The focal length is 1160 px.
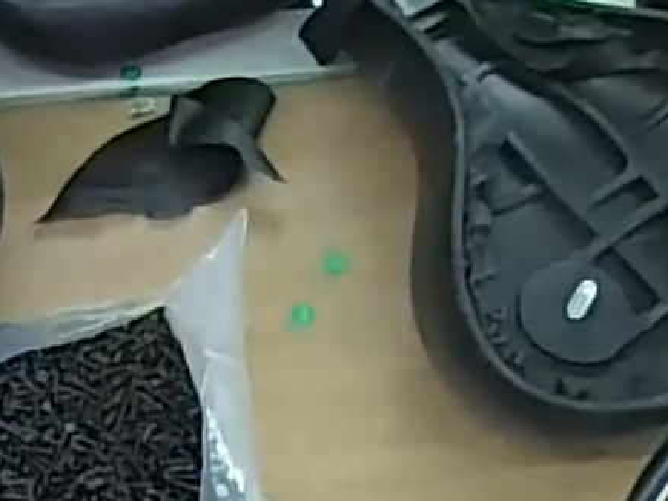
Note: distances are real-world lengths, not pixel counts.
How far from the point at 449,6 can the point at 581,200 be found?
10.4 cm

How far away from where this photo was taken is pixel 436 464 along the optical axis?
0.449 metres

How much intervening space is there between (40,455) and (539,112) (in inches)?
9.19

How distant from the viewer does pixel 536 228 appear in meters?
0.446

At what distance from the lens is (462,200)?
0.411 m

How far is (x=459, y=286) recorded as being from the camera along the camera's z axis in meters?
0.408

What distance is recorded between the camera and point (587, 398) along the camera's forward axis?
408mm

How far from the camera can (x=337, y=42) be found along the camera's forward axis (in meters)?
0.515

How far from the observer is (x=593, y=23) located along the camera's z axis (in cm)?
46.8

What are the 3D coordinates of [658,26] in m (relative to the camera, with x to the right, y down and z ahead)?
(0.122, -0.085, 0.464)

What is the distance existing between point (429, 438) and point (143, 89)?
20.5cm

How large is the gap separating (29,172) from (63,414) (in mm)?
131

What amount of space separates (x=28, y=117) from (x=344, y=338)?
175 millimetres

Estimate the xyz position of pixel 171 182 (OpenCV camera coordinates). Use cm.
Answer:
(-7.1, -3.0, 49.8)

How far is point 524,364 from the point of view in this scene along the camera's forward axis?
0.416m

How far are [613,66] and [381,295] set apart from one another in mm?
127

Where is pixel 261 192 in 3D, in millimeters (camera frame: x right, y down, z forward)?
(-32, -25, 496)

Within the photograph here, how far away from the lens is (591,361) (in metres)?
0.420
